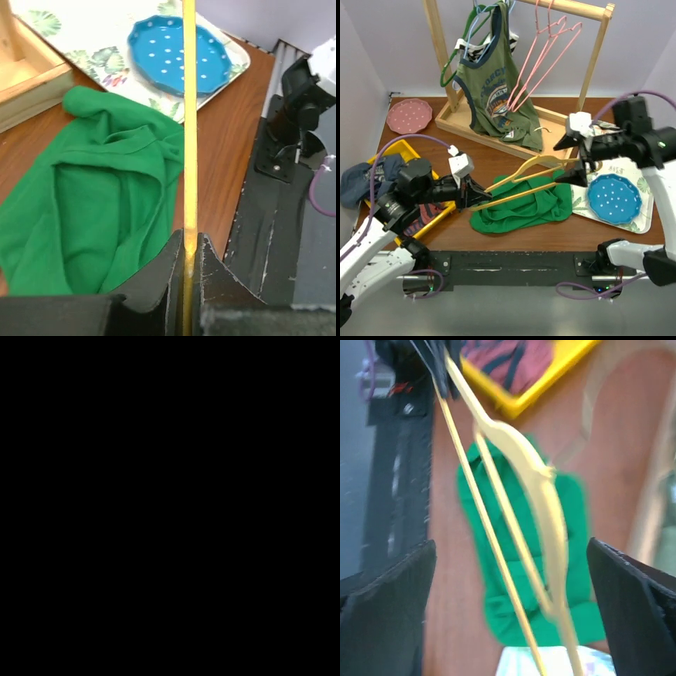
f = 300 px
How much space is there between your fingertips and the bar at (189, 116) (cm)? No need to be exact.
I estimate 6 centimeters.
